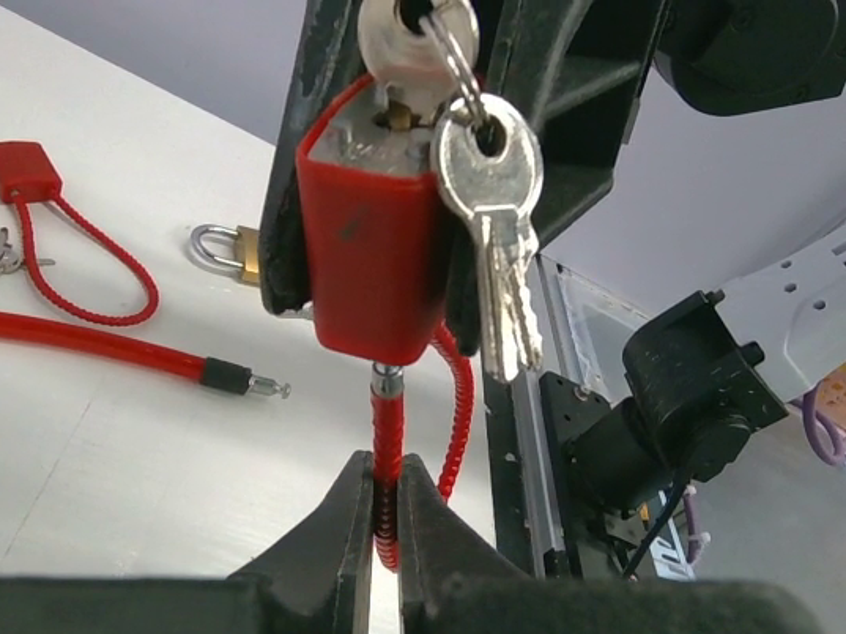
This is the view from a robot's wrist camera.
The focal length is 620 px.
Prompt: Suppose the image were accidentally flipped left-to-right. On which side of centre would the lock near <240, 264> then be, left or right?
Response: right

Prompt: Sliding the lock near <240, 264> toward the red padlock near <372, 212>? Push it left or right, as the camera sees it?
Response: right

